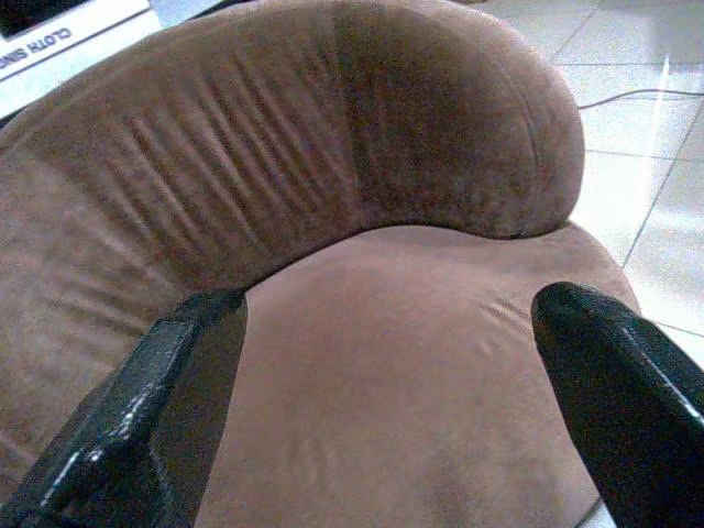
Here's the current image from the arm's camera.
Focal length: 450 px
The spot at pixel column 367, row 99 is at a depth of 63.2 centimetres.
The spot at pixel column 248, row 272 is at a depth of 71.9 centimetres.
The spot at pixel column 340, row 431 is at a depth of 47.4 centimetres.
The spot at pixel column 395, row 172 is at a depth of 66.9 centimetres.
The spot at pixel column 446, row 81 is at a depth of 56.8 centimetres.
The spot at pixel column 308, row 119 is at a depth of 65.9 centimetres.
